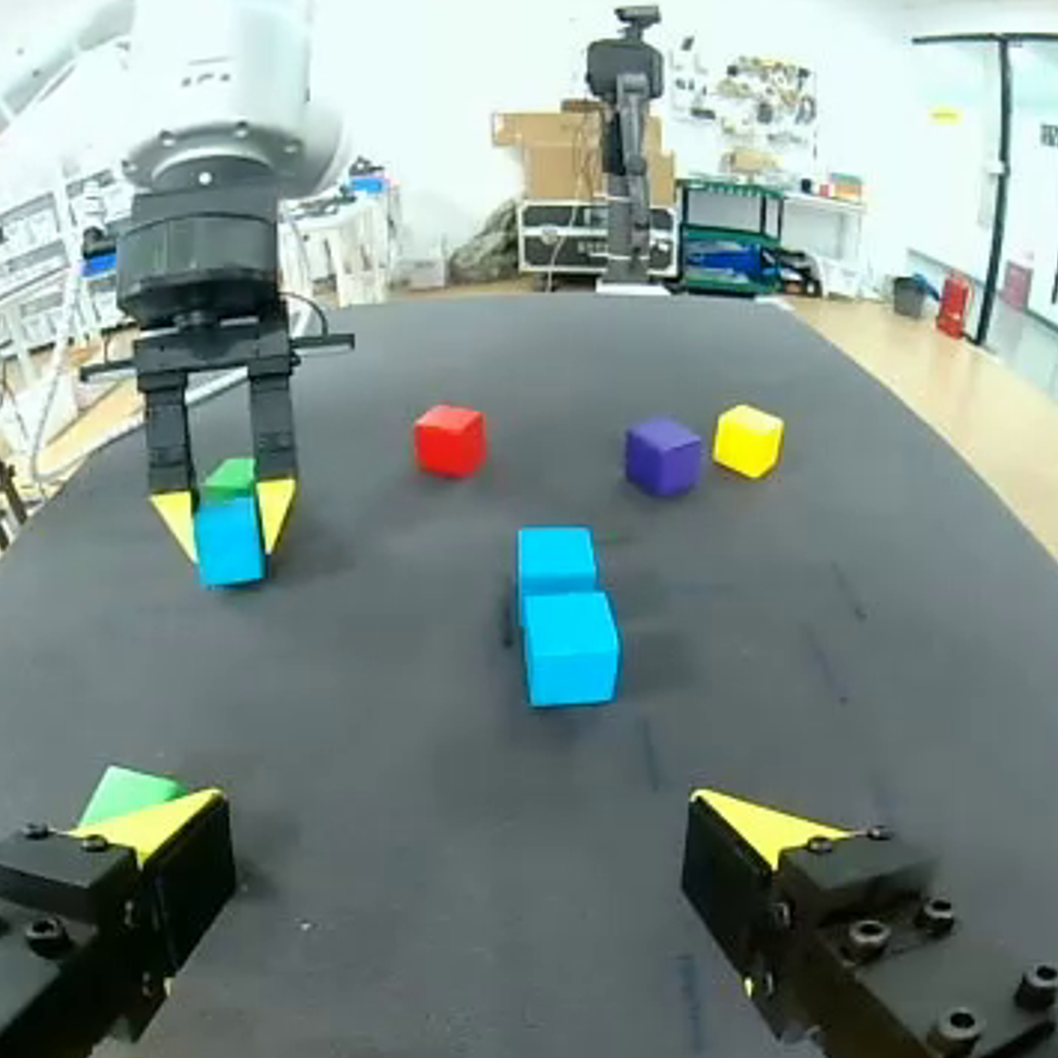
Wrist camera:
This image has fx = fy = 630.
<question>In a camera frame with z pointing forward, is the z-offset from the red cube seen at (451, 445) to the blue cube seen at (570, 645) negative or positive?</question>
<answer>negative</answer>
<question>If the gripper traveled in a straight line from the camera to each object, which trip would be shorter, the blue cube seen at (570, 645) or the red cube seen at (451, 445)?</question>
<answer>the blue cube</answer>
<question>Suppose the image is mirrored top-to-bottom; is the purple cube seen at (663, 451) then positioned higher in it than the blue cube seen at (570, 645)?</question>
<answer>no</answer>
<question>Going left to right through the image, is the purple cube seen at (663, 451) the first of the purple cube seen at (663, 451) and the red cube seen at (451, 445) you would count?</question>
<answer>no</answer>
